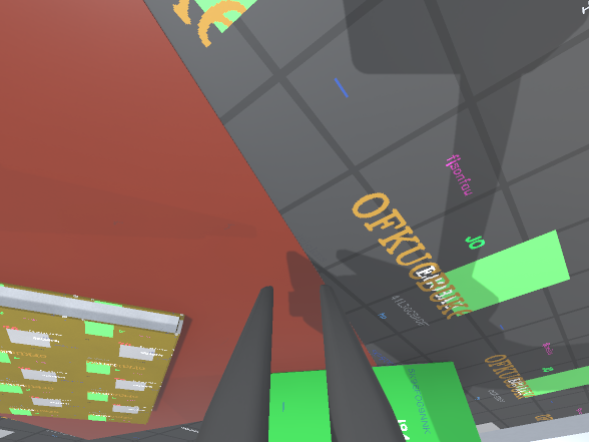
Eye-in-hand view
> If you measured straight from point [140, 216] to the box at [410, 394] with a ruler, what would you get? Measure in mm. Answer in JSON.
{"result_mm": 216}
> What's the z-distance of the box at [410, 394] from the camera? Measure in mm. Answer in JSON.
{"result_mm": 236}
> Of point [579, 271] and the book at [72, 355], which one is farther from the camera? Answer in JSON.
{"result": "book at [72, 355]"}
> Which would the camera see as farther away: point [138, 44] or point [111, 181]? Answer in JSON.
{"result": "point [111, 181]"}
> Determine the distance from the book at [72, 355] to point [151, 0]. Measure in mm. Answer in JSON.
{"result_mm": 202}
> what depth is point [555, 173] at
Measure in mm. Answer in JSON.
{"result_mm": 126}
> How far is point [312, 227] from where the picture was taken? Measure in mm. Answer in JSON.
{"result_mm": 145}
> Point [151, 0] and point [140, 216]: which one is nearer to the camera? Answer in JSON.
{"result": "point [151, 0]"}
